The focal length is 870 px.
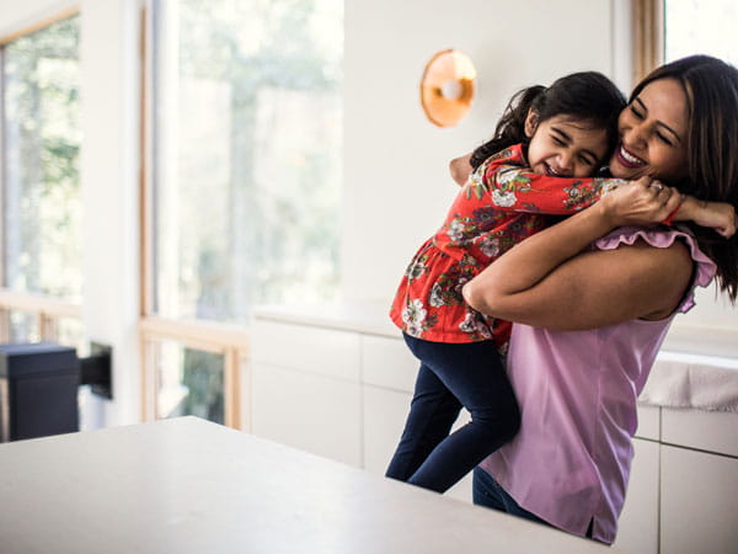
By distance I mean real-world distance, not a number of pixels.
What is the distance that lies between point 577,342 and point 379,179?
1.93 metres

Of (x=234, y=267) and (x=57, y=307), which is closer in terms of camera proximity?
(x=234, y=267)

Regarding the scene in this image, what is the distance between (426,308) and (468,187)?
0.22m

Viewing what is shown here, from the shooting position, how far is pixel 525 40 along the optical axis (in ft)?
8.47

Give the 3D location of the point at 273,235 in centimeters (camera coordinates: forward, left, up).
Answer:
(388, 42, 18)

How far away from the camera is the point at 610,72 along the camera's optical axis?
7.71ft

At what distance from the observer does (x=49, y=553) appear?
2.52 feet

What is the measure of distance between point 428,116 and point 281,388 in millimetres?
961

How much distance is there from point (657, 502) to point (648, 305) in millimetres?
665

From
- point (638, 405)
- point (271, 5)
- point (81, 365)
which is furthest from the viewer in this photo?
point (81, 365)

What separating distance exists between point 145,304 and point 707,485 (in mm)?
3453

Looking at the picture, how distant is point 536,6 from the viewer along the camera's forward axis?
2.55 m

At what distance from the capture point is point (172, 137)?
436 cm

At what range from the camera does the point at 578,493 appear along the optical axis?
126cm

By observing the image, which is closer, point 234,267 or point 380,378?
point 380,378

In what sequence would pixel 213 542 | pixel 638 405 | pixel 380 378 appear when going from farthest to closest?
1. pixel 380 378
2. pixel 638 405
3. pixel 213 542

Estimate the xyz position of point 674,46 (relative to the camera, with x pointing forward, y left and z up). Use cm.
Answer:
(235, -83, 62)

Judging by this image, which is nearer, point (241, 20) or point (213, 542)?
point (213, 542)

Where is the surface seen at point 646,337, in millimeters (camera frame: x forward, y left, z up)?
(1265, -403, -89)

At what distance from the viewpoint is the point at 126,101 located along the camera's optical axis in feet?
14.6

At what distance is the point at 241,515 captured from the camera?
33.7 inches

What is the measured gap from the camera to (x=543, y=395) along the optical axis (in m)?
1.28

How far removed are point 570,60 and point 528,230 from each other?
3.73 ft
